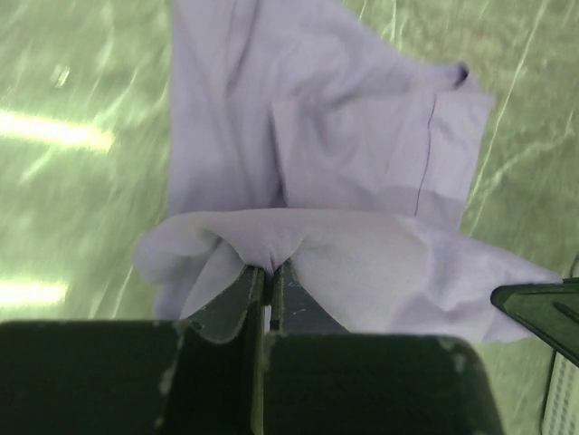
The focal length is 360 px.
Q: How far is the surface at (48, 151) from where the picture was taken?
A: From the lens, the surface at (48, 151) is about 21 cm away.
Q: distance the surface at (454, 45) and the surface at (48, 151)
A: The segment joining the surface at (454, 45) and the surface at (48, 151) has a length of 35 cm.
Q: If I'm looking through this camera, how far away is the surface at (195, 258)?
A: The distance from the camera to the surface at (195, 258) is 21 cm.
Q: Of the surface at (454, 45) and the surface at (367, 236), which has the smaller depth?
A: The surface at (454, 45) and the surface at (367, 236) differ in depth, and the closer of them is the surface at (367, 236).
